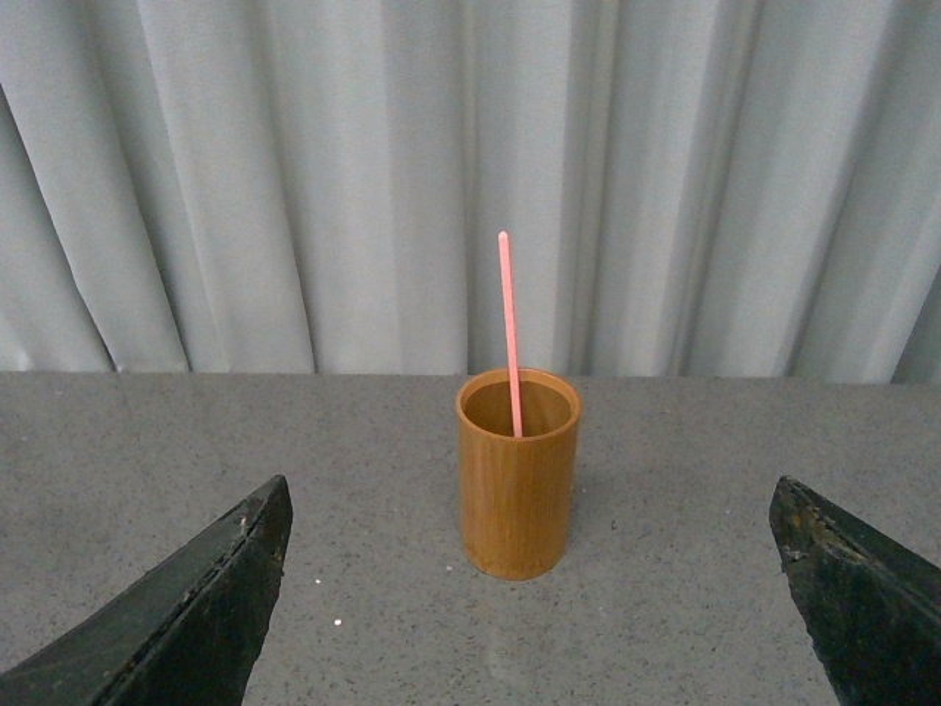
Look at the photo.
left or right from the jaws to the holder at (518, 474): right
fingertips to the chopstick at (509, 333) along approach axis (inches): 11.4
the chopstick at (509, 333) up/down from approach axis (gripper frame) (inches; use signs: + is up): -4.7
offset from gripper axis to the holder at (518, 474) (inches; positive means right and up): 0.8, -6.8
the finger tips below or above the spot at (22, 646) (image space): above
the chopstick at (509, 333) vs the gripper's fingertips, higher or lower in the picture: higher
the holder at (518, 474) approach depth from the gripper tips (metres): 0.204
